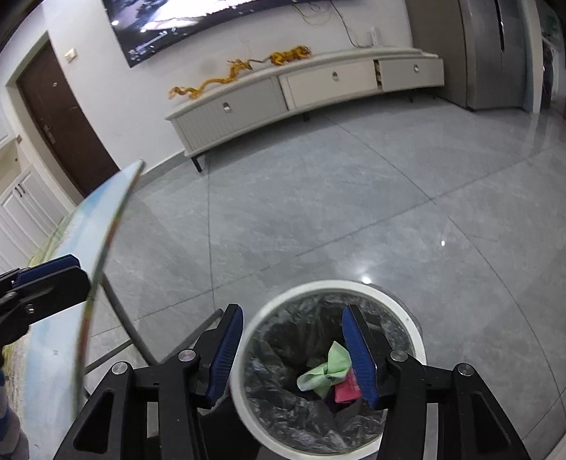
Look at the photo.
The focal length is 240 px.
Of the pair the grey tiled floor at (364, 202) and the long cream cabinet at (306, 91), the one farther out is the long cream cabinet.
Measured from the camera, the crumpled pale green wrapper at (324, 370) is 0.290 metres away.
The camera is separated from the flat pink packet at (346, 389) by 0.283 metres.
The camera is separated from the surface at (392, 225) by 0.675 metres.
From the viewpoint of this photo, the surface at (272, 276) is 0.677 metres away.
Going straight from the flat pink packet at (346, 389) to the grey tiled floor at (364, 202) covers 0.620 metres.
